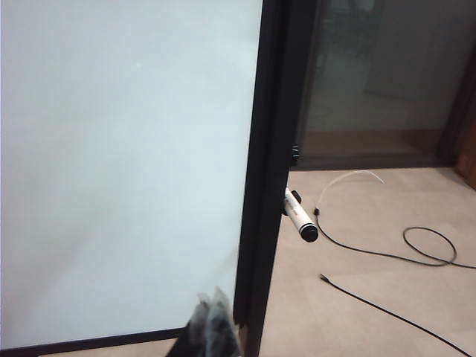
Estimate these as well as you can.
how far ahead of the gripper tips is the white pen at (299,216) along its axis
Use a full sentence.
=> The approach depth from the fingertips to the white pen at (299,216) is about 17.7 centimeters.
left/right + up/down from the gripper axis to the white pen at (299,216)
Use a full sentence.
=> It's 5.6 centimeters to the right and 10.4 centimeters down in the gripper's frame.
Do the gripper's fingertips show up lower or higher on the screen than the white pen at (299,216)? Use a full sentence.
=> In the photo, the gripper's fingertips appear lower than the white pen at (299,216).
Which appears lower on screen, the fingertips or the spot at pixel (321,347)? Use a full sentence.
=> In the image, the spot at pixel (321,347) appears lower than the fingertips.
